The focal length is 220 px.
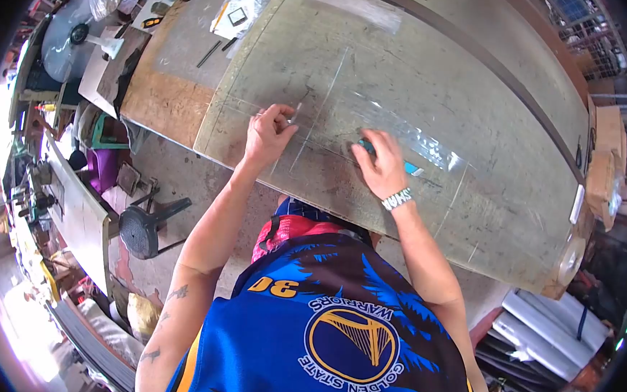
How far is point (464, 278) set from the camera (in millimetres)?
1405

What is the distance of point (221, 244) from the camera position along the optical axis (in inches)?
13.90

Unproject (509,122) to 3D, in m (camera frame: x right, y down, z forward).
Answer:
(0.582, -0.213, 0.436)

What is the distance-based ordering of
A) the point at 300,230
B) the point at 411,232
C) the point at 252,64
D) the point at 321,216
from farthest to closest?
the point at 321,216 > the point at 300,230 > the point at 252,64 > the point at 411,232

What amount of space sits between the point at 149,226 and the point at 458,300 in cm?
135.2

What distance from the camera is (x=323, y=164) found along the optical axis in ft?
1.551

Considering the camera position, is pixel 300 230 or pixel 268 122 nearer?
pixel 268 122

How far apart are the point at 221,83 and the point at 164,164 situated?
122.0 centimetres

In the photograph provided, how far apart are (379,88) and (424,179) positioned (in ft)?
0.779

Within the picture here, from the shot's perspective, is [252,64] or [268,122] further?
[252,64]

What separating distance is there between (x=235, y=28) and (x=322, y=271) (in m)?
0.595

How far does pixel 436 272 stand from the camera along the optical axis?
0.331m

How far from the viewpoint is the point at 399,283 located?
0.998 ft

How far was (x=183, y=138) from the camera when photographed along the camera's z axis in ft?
1.603

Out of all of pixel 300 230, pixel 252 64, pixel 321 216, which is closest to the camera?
pixel 252 64

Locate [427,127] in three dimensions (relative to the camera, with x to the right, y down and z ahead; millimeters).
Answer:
(268, -160, 454)

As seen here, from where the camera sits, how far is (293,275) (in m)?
0.312

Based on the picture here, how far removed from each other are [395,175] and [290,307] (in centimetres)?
27.3

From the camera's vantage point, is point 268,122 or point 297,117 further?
point 297,117

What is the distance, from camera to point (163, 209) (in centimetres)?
138.9

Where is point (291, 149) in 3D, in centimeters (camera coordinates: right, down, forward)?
(-4.8, -10.0, 47.2)

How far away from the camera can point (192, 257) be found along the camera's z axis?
1.025 feet

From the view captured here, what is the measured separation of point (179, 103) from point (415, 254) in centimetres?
64.8
